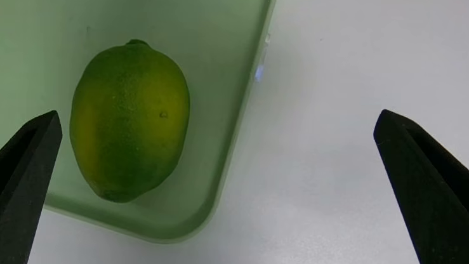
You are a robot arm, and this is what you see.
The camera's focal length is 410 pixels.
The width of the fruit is 0.059 m.
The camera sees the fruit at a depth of 0.194 m.
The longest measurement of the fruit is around 0.085 m.
